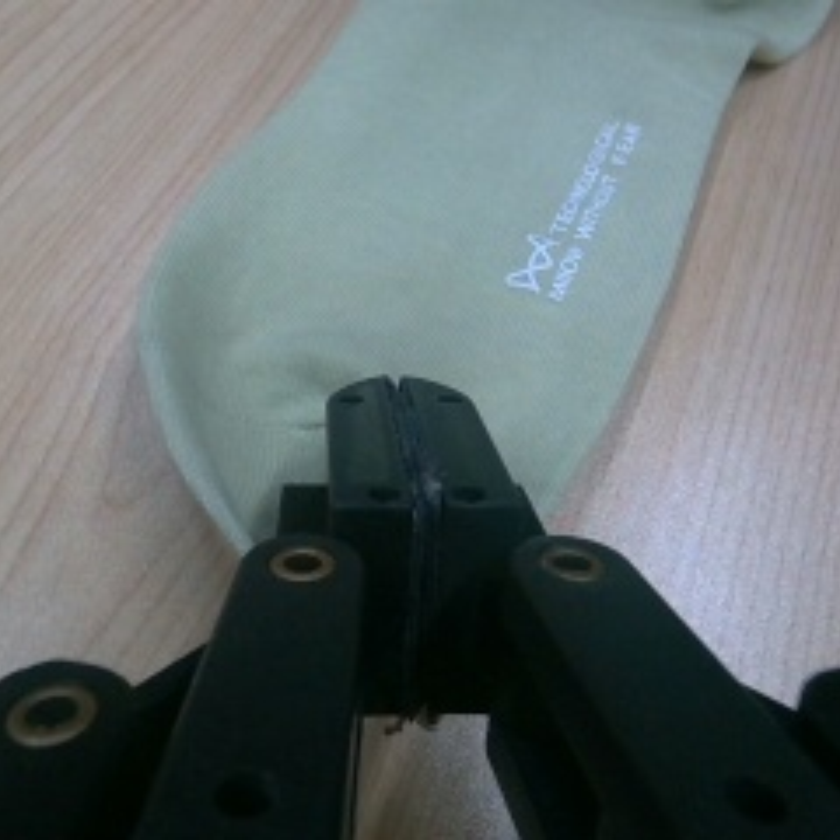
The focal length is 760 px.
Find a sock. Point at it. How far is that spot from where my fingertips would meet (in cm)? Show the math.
Where the fingertips would meet: at (387, 471), depth ≈ 11.4 cm
Sock: at (432, 236), depth ≈ 12.0 cm
Ahead = object depth − fingertip depth = 12.0 − 11.4 = 0.6 cm
Right of the fingertips ≈ 0.8 cm
Down from the fingertips ≈ -3.6 cm
Straight-line distance = √(ahead² + right² + down²) = √(0.6² + 0.8² + (-3.6)²) = 3.7 cm
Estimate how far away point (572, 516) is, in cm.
10.3
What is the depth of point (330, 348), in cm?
10.6
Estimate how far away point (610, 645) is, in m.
0.061
